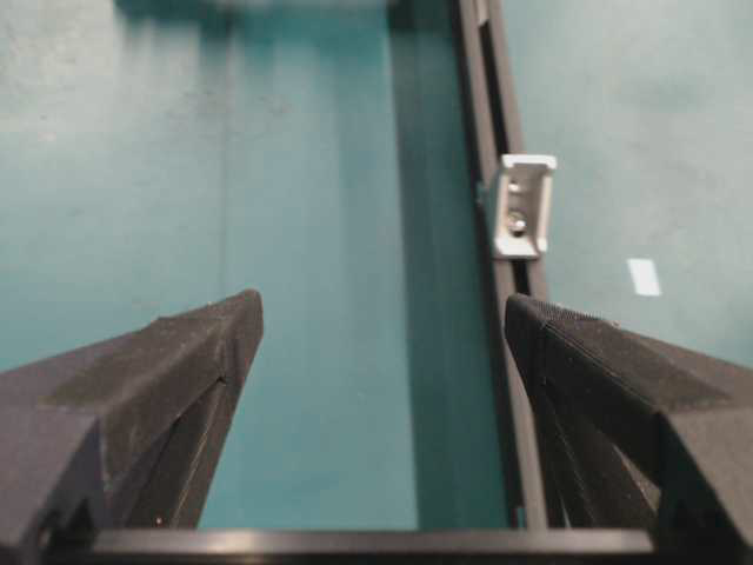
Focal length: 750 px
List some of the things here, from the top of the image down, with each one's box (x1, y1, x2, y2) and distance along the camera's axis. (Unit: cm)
- dark metal rail: [458, 0, 547, 530], 31.8 cm
- silver metal bracket: [485, 154, 557, 259], 28.3 cm
- white rectangular sticker: [627, 258, 661, 297], 32.4 cm

